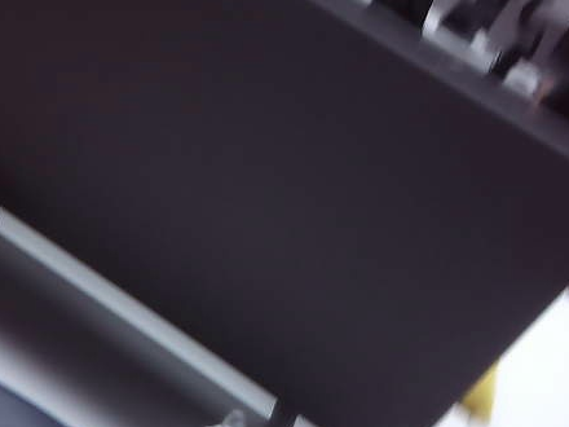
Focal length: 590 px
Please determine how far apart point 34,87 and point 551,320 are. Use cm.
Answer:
92.6 cm
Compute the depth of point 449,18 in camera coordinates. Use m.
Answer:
3.406 m
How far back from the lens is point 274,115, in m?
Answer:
0.444 m
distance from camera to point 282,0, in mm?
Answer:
414 mm
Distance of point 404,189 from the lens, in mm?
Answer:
434 mm
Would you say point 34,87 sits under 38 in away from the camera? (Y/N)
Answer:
Y
